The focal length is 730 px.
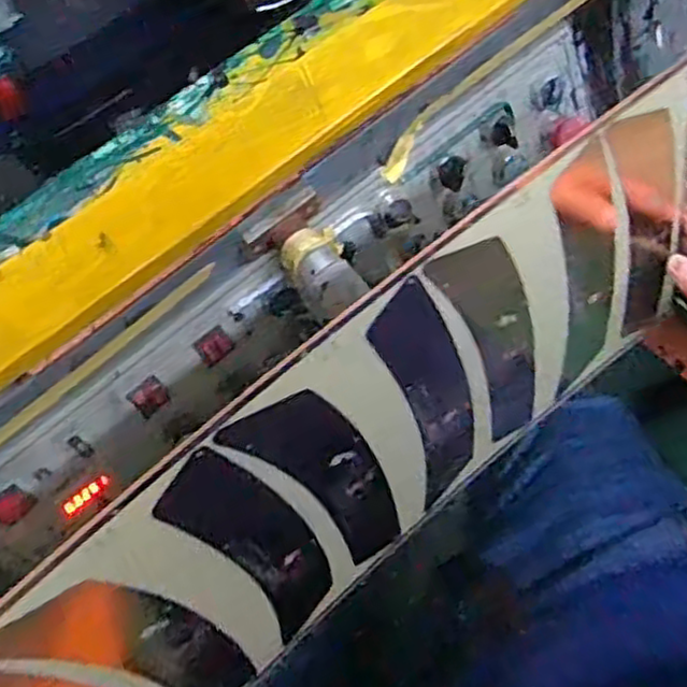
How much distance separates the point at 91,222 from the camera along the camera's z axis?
0.33 m

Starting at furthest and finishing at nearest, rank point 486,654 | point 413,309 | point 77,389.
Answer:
1. point 486,654
2. point 77,389
3. point 413,309

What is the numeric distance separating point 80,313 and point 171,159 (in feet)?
0.26

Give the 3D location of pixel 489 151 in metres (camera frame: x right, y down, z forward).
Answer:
(0.126, -0.171, 0.617)

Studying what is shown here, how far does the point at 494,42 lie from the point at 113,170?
333 mm

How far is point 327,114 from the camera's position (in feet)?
1.12

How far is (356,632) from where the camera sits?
0.66 meters

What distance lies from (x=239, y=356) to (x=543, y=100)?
1.116ft

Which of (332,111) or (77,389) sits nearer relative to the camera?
(332,111)

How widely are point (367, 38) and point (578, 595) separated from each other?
45.6 cm

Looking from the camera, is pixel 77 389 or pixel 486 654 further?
pixel 486 654

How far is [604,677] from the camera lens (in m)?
0.59

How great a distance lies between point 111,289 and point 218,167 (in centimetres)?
7.4

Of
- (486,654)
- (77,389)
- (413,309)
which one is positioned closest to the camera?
(413,309)

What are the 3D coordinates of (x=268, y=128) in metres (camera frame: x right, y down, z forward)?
(-0.036, -0.105, 0.337)

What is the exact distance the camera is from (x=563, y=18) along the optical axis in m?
0.59

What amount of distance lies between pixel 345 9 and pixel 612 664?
1.637 ft

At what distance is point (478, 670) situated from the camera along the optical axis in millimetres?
629

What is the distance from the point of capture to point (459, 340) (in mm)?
421

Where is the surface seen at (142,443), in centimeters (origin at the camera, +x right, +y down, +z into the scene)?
(-15.2, 6.7, 58.1)

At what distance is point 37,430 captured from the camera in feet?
1.76

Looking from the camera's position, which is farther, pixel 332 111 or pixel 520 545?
pixel 520 545

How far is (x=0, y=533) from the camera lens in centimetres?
56.3
